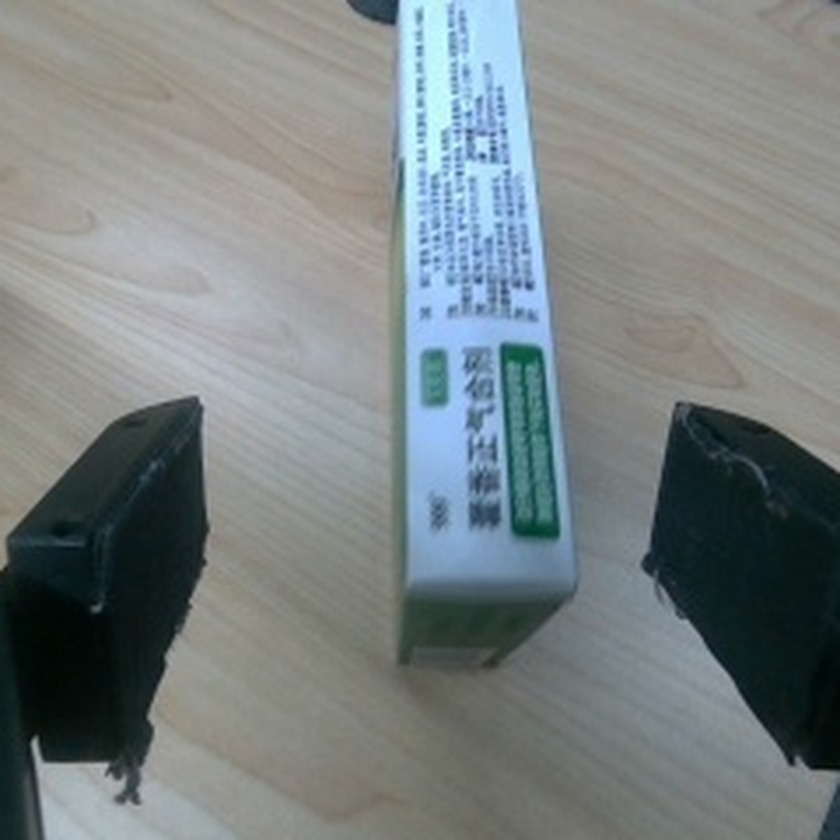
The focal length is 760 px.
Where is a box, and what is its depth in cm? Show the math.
Location: (488, 568)
Edges: (397, 335), (551, 330)
Size in pixels = √((551 − 397)² + (335 − 330)²) = 154 px
True size ≈ 2.7 cm
Distance = focal length × true size / size in pixels = 760 × 2.7 / 154 = 13.3 cm
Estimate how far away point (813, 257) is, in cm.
25.9
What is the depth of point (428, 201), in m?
0.148
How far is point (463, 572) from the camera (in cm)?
12.2
